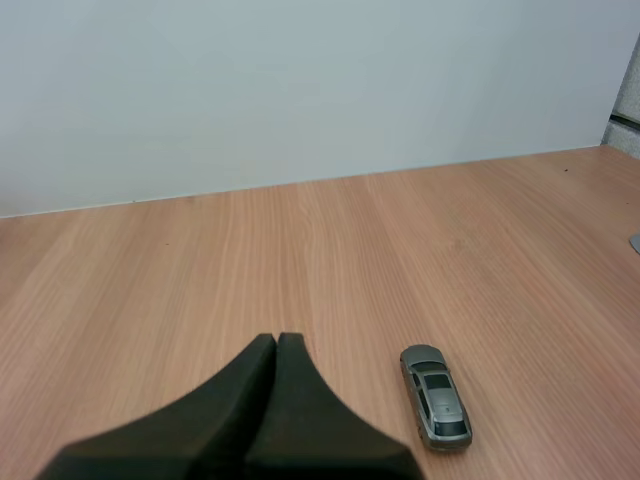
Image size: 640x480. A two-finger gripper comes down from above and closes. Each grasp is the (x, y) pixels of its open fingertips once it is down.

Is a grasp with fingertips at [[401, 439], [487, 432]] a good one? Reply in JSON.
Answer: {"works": true}

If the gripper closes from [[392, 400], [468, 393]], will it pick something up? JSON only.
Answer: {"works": true}

